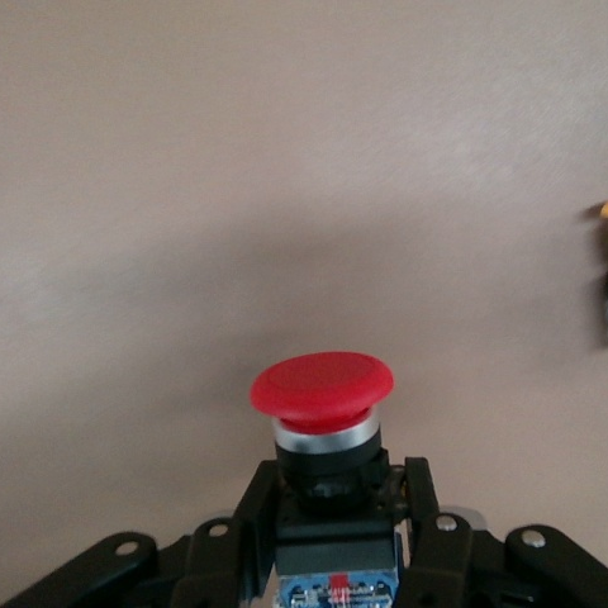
- 7.9 cm wide hole, the red-capped button near (319, 393) pass or not
- yes
- Give me the depth of the red-capped button near (319, 393). (in centimetres)
- 12.6 cm
